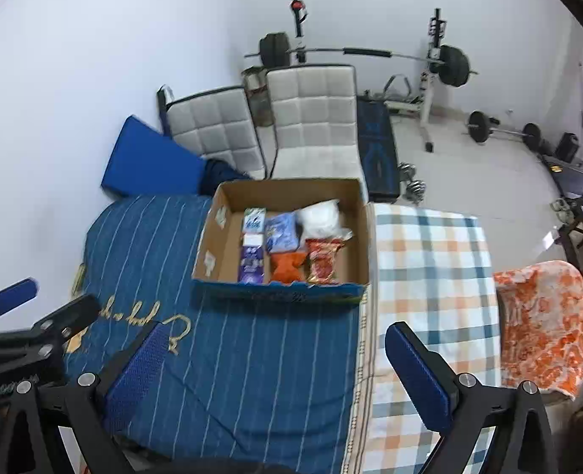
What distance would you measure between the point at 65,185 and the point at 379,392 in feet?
3.18

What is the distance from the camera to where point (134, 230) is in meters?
0.64

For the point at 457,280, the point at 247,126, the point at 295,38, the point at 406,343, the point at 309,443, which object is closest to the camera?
the point at 406,343

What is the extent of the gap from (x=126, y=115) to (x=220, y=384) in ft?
3.15

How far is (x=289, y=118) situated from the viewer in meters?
1.16

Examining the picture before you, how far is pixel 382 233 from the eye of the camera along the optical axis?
572 millimetres

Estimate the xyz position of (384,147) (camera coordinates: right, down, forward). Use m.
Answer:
(0.617, -0.588, 1.577)

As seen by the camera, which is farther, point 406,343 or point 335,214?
point 335,214

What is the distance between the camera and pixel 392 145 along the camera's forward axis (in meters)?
1.58

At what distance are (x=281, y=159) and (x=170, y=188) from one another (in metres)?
0.55

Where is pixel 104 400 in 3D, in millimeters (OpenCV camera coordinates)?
(-56, 49, 53)

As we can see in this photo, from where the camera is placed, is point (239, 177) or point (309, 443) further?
point (239, 177)

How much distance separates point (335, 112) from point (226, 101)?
0.50 m

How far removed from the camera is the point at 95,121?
2.087ft

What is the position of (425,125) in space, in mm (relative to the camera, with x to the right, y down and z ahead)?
(1149, -951, 1886)

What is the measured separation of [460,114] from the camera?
1.92 meters

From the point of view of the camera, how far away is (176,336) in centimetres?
48.8

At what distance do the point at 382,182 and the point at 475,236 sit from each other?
3.175 feet

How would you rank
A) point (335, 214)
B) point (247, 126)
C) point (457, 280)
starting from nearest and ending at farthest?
point (457, 280) → point (335, 214) → point (247, 126)

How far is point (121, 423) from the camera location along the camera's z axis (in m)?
0.06

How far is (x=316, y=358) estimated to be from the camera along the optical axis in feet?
1.46

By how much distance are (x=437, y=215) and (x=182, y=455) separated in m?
0.79

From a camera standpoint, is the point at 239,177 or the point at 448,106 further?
the point at 448,106
